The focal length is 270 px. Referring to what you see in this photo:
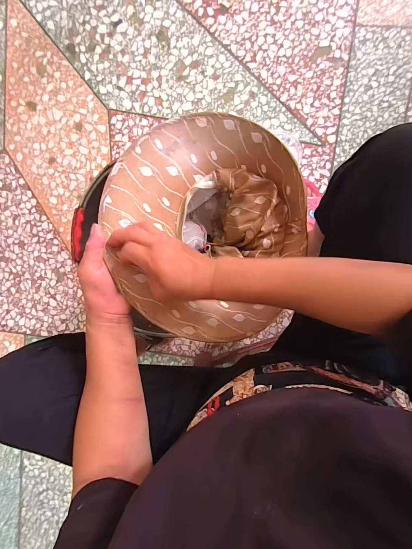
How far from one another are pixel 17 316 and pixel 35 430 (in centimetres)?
60.0

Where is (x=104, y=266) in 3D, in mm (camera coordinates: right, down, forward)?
(-130, -10, 341)

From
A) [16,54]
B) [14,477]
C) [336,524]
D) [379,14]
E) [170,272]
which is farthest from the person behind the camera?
[14,477]

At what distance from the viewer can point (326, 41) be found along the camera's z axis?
654 millimetres

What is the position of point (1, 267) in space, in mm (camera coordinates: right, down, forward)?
(-613, -20, 798)

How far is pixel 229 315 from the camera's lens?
407 millimetres

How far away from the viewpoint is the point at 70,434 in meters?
0.34

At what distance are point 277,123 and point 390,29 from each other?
32.6 cm

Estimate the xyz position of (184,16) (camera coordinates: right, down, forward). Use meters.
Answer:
(-0.054, -0.656, 0.678)

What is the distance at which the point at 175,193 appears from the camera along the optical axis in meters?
0.41

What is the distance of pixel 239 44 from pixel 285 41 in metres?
0.11

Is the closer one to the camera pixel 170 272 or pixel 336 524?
pixel 336 524

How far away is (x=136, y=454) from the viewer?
324 mm

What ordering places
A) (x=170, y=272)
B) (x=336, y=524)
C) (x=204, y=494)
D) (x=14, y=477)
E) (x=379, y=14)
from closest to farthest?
(x=336, y=524), (x=204, y=494), (x=170, y=272), (x=379, y=14), (x=14, y=477)

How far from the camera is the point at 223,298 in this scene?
31.8 centimetres

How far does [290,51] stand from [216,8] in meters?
0.21

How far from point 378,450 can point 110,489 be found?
273mm

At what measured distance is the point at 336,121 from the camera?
671 millimetres

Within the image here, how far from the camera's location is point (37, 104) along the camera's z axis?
2.417ft

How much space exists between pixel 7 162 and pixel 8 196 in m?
0.09

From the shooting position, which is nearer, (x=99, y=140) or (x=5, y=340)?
(x=99, y=140)

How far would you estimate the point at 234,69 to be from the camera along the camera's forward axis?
680mm
